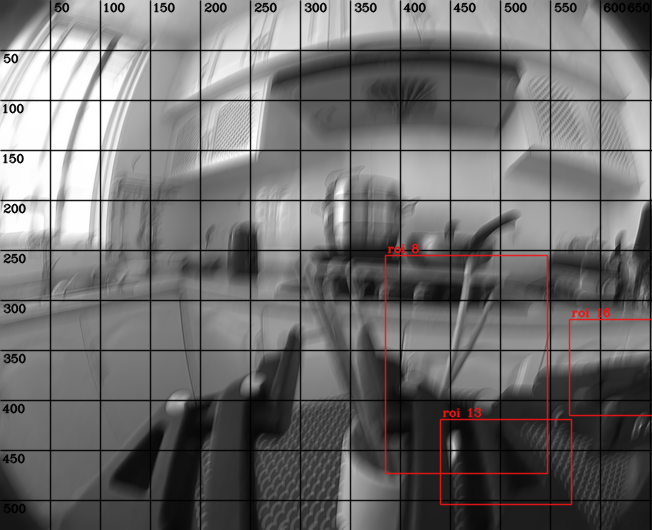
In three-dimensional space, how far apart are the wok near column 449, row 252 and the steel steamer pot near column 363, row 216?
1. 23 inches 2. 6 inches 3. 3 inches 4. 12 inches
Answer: 4.
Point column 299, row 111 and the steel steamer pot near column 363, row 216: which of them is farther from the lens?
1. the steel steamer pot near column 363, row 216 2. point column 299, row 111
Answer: 2.
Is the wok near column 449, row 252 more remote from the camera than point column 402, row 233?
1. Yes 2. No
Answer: 2.
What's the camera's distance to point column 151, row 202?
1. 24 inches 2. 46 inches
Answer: 2.
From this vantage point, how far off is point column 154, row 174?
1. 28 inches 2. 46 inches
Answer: 2.
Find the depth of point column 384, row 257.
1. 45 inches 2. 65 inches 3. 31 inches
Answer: 3.
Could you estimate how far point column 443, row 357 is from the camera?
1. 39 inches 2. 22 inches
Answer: 2.
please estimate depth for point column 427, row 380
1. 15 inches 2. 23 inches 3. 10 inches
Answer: 2.
